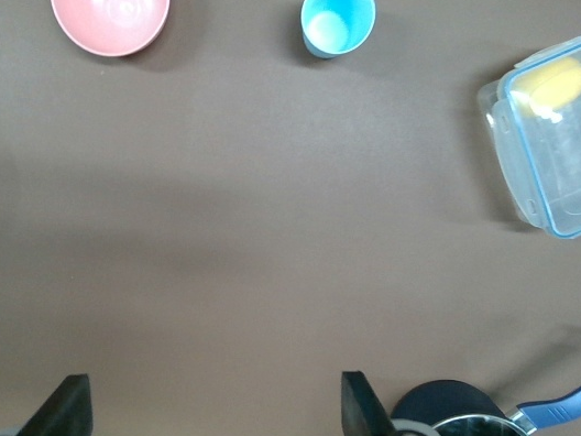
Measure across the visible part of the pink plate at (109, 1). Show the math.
Actual span ~ 13.4 cm
Opposite edges: (53, 6), (168, 6)
Span in the image = 168 - 53 = 115 px
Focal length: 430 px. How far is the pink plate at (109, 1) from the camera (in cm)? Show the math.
Distance = focal length * actual span / span in the image = 430 * 13.4 / 115 = 50.1 cm
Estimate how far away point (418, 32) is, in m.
0.518
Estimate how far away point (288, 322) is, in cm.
58.6
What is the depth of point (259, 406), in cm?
60.8
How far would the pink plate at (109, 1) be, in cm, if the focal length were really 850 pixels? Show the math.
Distance = focal length * actual span / span in the image = 850 * 13.4 / 115 = 99.0 cm
